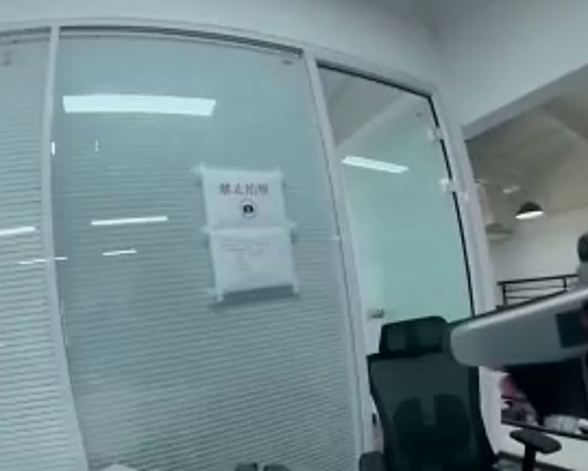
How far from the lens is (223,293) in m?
1.157

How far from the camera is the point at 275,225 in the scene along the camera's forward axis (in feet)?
4.339

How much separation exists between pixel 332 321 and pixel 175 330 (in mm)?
652

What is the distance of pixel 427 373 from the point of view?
1348 mm

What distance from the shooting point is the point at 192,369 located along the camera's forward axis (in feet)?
3.415

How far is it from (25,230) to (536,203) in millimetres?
6276

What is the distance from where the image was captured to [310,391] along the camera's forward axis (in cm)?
123.2

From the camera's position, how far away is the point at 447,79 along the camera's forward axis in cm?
225.5

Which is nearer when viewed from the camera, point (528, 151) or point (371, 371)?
point (371, 371)

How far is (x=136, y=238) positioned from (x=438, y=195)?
1730 mm

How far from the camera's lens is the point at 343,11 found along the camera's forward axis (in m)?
1.888

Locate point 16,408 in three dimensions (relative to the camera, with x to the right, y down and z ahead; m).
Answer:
(-0.885, 0.520, 0.737)

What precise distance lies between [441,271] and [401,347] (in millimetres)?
623

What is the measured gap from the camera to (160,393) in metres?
0.969

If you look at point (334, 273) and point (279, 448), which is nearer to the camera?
point (279, 448)

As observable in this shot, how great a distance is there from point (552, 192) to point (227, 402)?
5847 millimetres

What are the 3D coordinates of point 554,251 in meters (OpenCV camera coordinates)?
(4.688, 0.119, 5.227)

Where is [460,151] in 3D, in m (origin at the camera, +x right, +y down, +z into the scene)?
(1.089, -0.572, 2.095)

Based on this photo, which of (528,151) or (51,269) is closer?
(51,269)

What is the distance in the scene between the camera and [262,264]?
1.256 m

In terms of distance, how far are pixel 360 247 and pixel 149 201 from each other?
981 mm

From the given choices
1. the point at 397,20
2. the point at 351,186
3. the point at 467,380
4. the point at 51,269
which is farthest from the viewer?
the point at 397,20

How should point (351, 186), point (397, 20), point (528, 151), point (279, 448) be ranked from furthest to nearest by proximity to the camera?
point (528, 151), point (397, 20), point (351, 186), point (279, 448)
